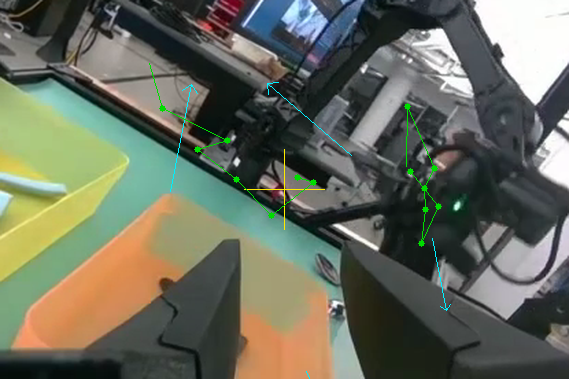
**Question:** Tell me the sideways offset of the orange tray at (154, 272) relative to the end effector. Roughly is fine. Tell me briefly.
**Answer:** About 11 cm left.

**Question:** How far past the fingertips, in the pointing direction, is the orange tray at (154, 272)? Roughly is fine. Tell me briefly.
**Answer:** It's 28 cm.

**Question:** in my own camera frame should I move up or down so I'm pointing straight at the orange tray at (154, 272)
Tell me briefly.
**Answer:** Go down to aim at the orange tray at (154, 272).

